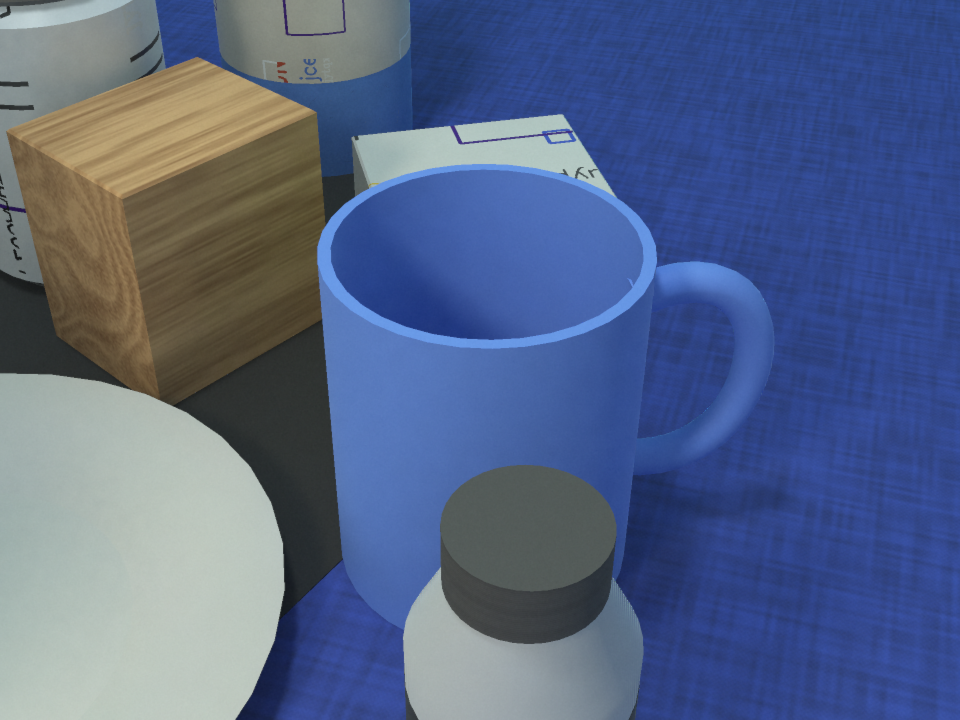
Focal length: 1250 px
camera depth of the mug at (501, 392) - 0.261 m.
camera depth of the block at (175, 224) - 0.354 m.
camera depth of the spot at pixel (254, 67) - 0.474 m.
